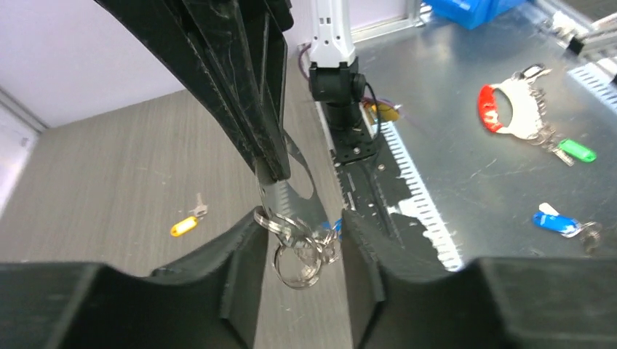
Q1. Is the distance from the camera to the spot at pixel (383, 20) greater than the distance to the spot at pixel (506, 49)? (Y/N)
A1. Y

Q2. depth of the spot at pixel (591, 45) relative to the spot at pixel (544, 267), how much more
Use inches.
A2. 21.6 inches

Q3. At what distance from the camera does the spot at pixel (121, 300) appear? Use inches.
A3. 1.5 inches

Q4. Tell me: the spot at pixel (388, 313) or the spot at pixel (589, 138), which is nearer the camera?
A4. The spot at pixel (388, 313)

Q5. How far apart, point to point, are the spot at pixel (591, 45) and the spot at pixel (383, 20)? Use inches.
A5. 16.5 inches

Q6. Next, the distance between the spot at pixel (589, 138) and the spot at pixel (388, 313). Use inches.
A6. 24.1 inches

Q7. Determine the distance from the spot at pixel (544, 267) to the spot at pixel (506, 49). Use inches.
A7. 30.4 inches

